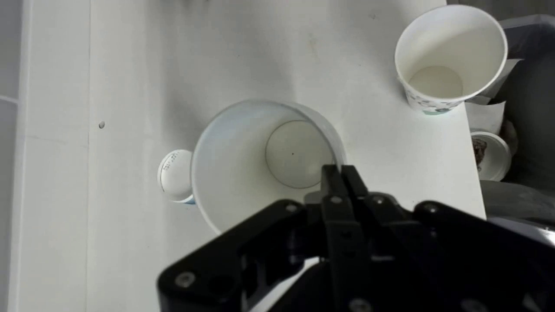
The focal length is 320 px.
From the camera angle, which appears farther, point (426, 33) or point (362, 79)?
point (362, 79)

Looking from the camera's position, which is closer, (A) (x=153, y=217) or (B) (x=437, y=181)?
(B) (x=437, y=181)

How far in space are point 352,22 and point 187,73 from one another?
261mm

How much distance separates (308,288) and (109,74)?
23.63 inches

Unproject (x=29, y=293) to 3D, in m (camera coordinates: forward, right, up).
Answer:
(0.446, -0.350, -0.191)

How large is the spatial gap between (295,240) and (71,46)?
0.61 meters

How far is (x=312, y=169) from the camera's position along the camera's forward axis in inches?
10.11

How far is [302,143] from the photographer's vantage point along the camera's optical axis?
0.838ft

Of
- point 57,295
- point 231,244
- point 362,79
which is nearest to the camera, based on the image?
point 231,244

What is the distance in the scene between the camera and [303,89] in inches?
17.30

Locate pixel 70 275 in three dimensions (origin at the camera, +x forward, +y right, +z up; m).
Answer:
(0.503, -0.332, -0.187)

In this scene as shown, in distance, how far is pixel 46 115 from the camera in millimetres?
500

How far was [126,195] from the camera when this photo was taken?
1.710ft

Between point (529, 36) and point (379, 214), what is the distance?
762 mm

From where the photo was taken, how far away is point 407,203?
379 millimetres

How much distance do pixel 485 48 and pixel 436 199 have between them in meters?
0.17

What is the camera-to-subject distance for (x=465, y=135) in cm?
36.7

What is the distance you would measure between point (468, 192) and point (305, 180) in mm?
216

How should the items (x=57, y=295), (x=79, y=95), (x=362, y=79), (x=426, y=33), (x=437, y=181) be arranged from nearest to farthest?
(x=426, y=33) < (x=437, y=181) < (x=362, y=79) < (x=57, y=295) < (x=79, y=95)

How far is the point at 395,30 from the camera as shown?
0.41 meters

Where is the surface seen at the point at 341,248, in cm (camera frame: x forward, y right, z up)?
(9.1, 1.8, -2.6)

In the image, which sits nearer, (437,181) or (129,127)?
(437,181)

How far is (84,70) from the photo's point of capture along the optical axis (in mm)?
574
